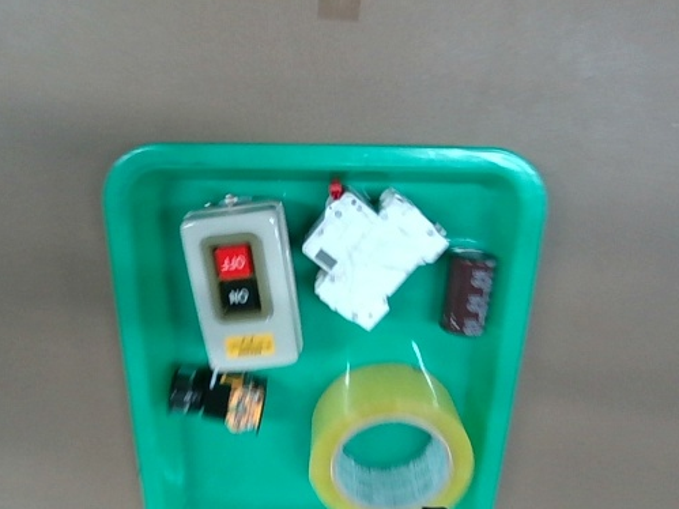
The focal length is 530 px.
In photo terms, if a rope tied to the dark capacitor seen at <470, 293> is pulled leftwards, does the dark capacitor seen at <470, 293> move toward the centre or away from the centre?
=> Toward the centre.
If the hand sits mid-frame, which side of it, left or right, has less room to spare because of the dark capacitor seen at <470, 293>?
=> Right.
